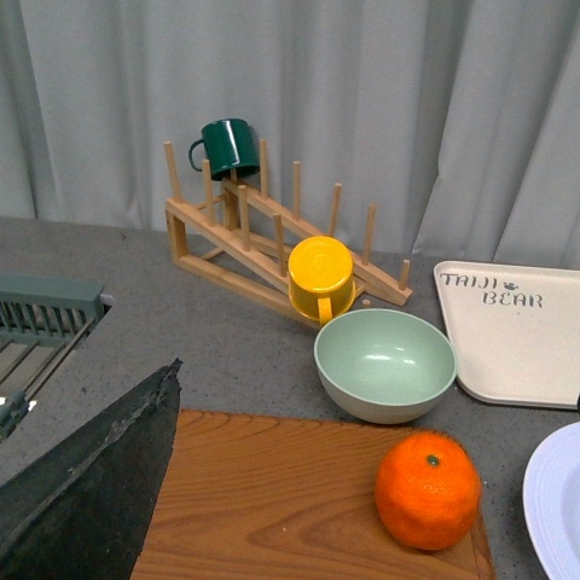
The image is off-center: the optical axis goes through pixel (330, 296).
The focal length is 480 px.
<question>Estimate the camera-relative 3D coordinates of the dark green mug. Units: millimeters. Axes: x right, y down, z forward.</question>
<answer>-141, -218, 661</answer>
